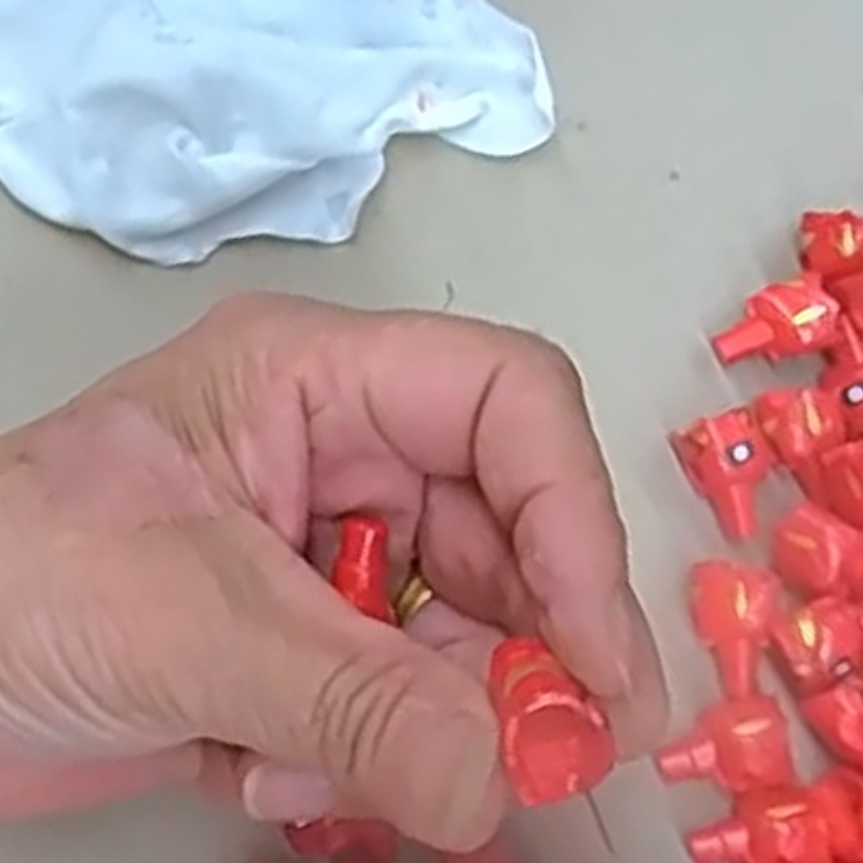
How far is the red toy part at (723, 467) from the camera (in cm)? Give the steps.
Edge pixels: (695, 421), (753, 534)
Actual size ≈ 2.6 cm
Size in the image = √((753 - 695)² + (534 - 421)²) = 127 px
Focal length ≈ 1370 px
Distance from the camera = focal length · actual size / size in the image = 1370 · 2.6 / 127 = 28.0 cm
